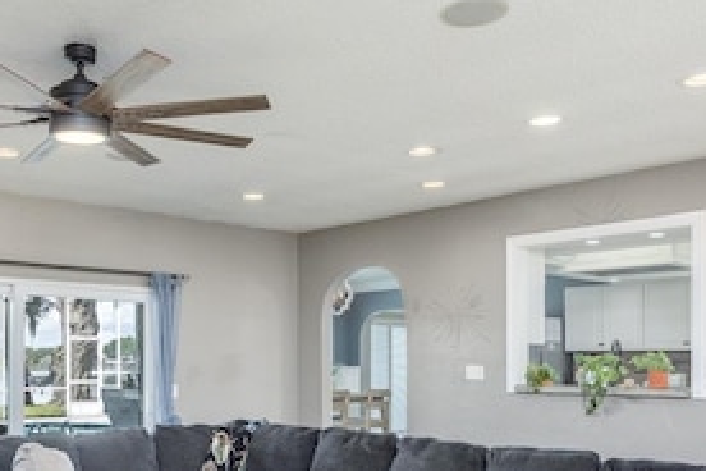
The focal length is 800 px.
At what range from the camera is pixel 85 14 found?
295cm

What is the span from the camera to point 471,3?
10.2 ft

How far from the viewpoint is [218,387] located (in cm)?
699

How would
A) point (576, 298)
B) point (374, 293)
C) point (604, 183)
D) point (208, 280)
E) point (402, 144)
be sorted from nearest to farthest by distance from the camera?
point (402, 144) → point (604, 183) → point (208, 280) → point (576, 298) → point (374, 293)

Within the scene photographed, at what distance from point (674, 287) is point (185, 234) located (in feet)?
15.4

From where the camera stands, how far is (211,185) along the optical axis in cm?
578

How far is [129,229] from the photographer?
653 centimetres

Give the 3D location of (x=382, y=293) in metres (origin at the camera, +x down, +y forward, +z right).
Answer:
(0.83, 11.16, 0.37)

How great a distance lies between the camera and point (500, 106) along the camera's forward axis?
14.0ft

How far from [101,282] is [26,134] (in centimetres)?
211

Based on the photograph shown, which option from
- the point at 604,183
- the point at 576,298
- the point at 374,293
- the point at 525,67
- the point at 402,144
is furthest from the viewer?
the point at 374,293

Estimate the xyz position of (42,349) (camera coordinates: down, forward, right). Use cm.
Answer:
(87, 588, -240)

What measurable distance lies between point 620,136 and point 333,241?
3279 millimetres

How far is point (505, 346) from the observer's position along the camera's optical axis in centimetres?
619

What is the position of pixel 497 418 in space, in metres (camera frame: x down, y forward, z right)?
(1.42, 6.20, 1.09)

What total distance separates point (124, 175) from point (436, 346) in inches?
114

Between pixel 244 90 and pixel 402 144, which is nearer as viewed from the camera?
pixel 244 90

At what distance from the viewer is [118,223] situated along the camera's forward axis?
646cm

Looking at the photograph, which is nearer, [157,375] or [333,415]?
[157,375]

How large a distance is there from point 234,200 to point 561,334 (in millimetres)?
4895

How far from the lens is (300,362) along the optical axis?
7737mm

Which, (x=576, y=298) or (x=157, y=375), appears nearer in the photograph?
(x=157, y=375)

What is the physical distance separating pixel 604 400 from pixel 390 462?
1.73m
